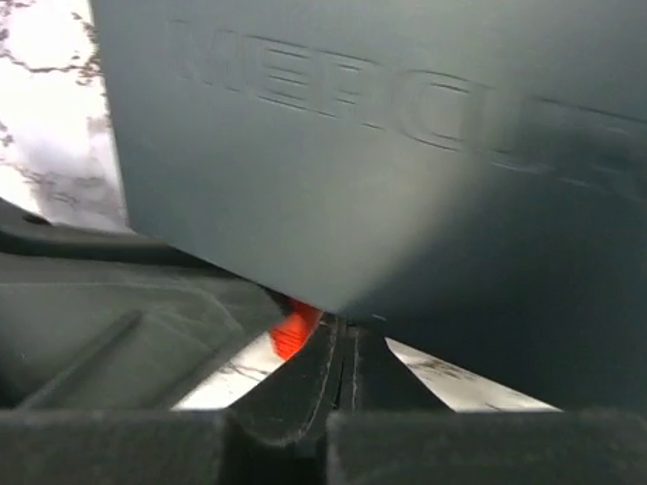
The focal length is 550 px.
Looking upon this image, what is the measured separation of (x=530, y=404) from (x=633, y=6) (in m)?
0.099

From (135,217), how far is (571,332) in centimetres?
10.7

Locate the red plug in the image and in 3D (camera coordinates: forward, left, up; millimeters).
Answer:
[291, 328], at (152, 8, -23)

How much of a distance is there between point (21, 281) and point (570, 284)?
12.2 cm

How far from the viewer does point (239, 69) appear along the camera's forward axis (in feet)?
0.342

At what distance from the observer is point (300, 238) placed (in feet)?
0.380

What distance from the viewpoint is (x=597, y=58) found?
0.069 meters

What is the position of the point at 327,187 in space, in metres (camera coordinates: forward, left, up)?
(0.105, -0.001, 0.010)

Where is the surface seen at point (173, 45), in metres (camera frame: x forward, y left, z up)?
(0.111, 0.029, 0.039)

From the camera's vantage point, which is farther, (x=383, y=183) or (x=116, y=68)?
(x=116, y=68)

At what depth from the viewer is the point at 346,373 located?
0.310 ft

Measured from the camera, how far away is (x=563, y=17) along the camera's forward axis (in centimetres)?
6.9

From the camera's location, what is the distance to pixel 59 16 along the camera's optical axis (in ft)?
0.543

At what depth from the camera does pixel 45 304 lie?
145 mm

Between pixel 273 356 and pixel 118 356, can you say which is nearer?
pixel 118 356

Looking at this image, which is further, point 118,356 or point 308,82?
point 118,356

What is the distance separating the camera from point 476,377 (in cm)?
14.0
